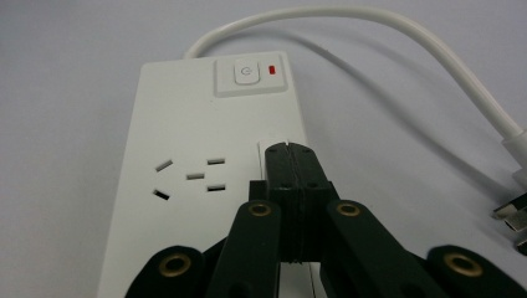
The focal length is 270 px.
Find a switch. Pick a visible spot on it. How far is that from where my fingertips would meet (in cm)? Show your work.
Where the fingertips would meet: pixel (284, 164), depth ≈ 11.2 cm
Switch: pixel (246, 65), depth ≈ 14.6 cm
Ahead = object depth − fingertip depth = 14.6 − 11.2 = 3.4 cm
Right of the fingertips ≈ -1.8 cm
Down from the fingertips ≈ -5.2 cm
Total distance = √(ahead² + right² + down²) = √(3.4² + (-1.8)² + (-5.2)²) = 6.5 cm
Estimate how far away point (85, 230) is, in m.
0.129
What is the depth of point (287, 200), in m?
0.075
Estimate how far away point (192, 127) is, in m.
0.129
